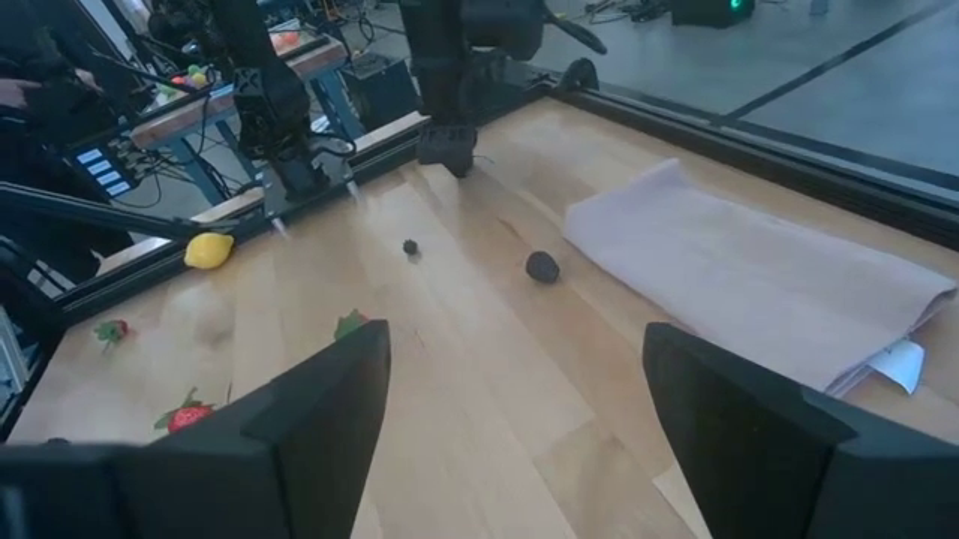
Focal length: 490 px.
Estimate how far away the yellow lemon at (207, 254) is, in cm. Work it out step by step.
True span ≈ 4.5 cm
Edges: (205, 268), (212, 233)
Span in pixels = √((212 − 205)² + (268 − 233)²) = 36 px
Distance = focal length × true span ÷ span in pixels = 490 × 4.5 ÷ 36 = 61.2 cm
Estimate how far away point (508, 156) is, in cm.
60.9
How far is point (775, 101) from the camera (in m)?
2.197
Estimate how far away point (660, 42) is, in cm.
326.3
